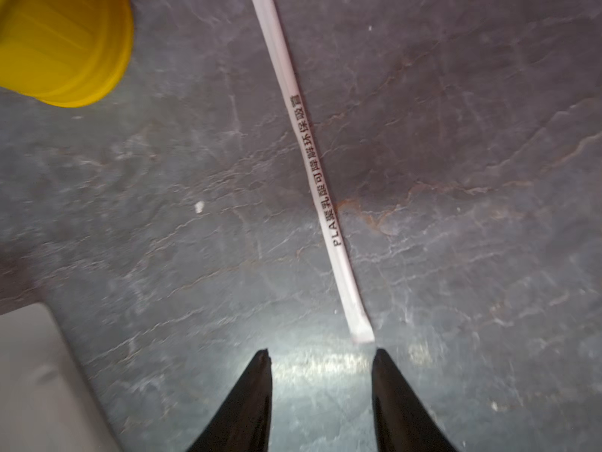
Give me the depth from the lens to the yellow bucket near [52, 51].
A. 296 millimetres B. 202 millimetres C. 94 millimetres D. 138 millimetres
D
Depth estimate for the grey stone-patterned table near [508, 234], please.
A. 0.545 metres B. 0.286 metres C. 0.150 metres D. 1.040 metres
C
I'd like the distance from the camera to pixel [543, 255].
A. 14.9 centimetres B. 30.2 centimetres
A
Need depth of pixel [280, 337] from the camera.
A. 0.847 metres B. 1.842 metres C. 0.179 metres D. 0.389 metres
C
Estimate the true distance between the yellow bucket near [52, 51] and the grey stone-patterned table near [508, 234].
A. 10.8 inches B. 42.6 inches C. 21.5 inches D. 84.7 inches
A
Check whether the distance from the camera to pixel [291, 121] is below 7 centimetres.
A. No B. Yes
A
